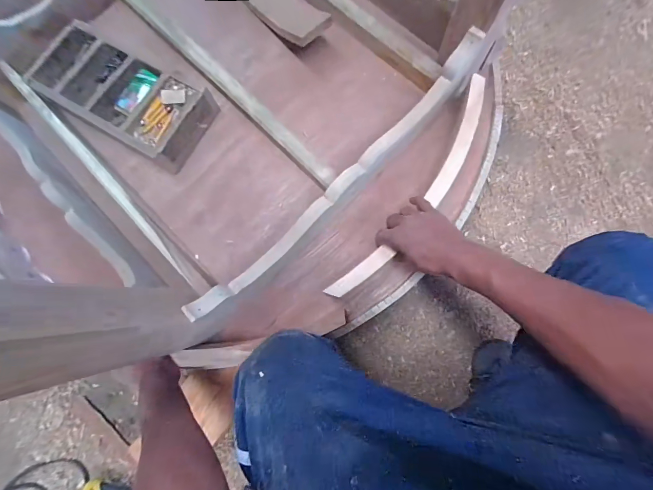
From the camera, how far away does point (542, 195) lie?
0.669 meters

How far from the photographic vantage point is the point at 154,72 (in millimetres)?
632

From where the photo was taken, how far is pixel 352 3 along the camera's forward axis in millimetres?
636

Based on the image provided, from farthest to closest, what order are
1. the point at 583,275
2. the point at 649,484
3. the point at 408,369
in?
the point at 408,369
the point at 583,275
the point at 649,484

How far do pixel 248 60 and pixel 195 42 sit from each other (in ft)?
0.385

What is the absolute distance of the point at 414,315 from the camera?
65.6 centimetres

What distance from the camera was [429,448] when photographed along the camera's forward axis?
32.9cm

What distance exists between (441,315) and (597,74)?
673mm

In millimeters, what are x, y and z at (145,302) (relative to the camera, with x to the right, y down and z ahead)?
(-251, 80, 424)

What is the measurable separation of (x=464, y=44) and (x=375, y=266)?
40.7 centimetres

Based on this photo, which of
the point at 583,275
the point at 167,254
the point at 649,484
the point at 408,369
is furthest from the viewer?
the point at 408,369

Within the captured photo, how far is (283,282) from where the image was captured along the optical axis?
573 millimetres

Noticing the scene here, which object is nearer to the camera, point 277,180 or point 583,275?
point 583,275

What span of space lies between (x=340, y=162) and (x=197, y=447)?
1.698 ft

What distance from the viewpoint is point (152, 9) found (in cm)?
69.4

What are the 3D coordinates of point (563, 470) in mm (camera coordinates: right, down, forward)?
(216, 205, 269)

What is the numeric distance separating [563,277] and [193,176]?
68.4 centimetres

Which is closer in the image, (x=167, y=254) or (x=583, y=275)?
(x=583, y=275)

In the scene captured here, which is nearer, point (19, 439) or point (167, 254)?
point (167, 254)

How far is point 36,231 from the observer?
2.337ft

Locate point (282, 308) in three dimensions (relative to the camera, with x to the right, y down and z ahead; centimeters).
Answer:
(-8.4, 12.3, 58.6)

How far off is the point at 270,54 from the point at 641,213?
0.894 m

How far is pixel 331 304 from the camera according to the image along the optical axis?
0.597 metres
